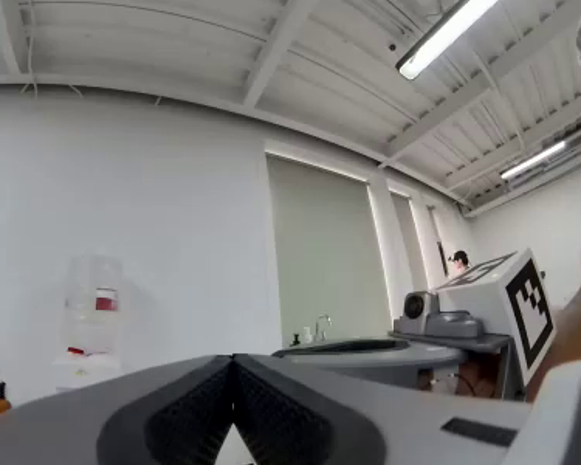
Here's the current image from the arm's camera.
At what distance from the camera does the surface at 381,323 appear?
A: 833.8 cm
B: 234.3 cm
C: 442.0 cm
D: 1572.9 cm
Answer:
B
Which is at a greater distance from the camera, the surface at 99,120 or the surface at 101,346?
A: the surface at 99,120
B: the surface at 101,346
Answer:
A
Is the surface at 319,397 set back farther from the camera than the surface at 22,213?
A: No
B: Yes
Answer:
A
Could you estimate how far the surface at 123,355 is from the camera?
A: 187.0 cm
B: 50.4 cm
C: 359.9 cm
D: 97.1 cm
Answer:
D
